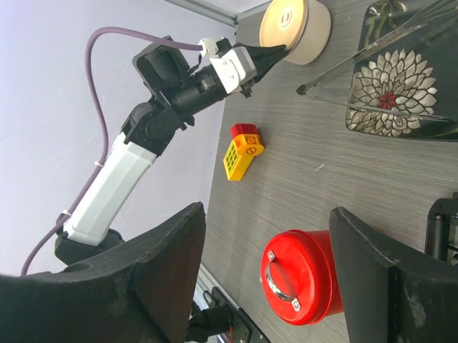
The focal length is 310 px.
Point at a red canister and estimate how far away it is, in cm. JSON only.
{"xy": [300, 286], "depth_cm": 33.6}
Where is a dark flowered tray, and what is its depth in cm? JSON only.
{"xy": [429, 76], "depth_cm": 39.1}
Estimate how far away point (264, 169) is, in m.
0.697
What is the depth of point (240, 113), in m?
0.803
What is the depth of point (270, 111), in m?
0.692
